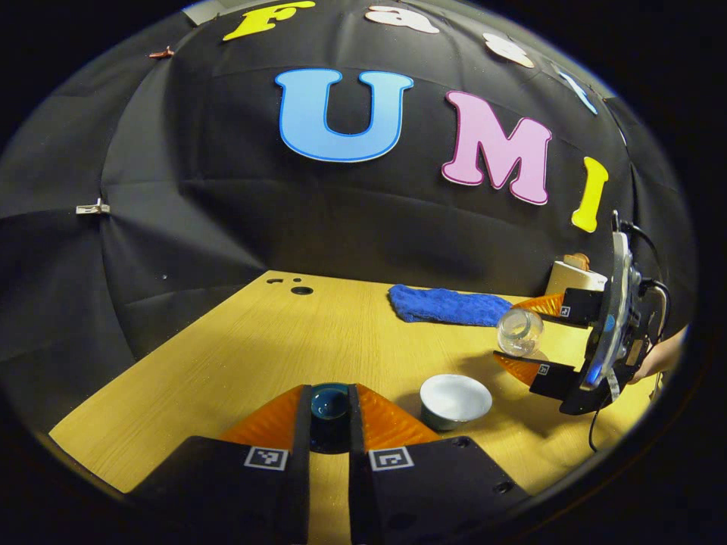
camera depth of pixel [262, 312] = 42.8 centimeters
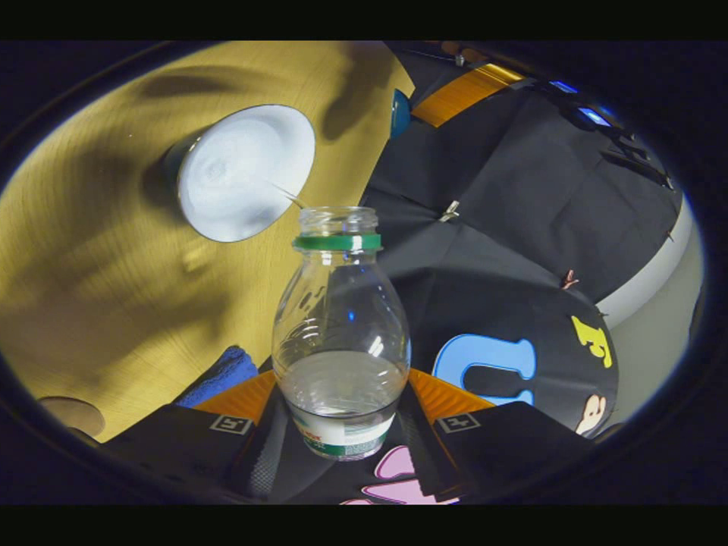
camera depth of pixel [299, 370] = 9.2 centimeters
